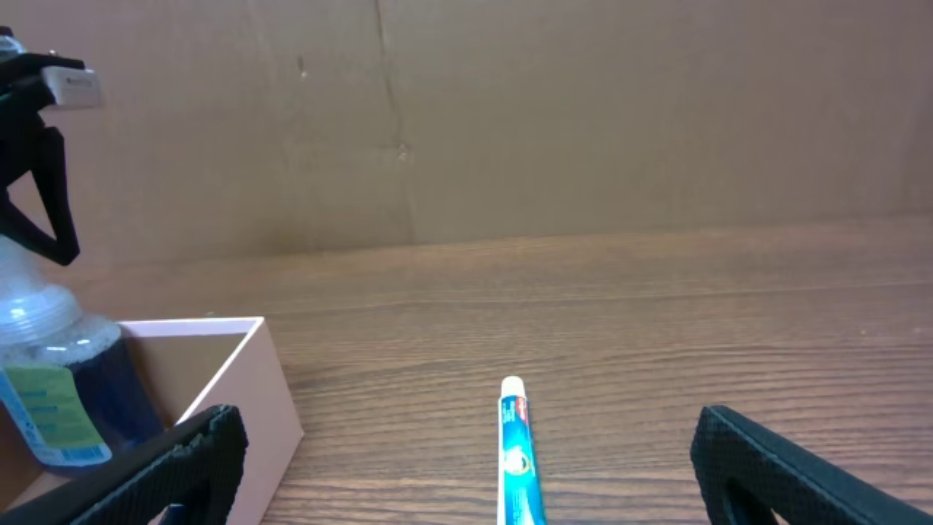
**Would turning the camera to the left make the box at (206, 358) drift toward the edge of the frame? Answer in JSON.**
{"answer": "no"}

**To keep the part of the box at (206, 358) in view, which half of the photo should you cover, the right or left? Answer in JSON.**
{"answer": "right"}

